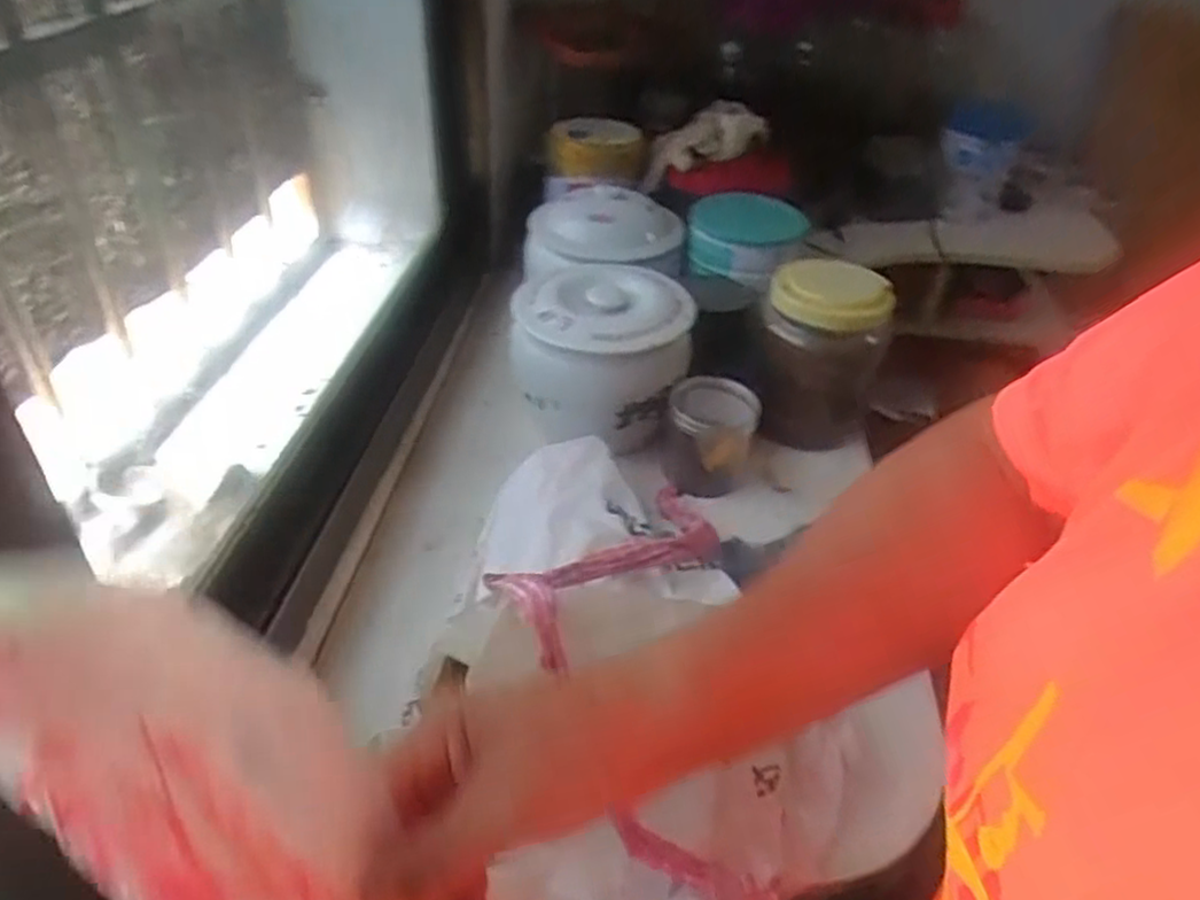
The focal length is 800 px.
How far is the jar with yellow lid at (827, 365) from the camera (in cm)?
82.8
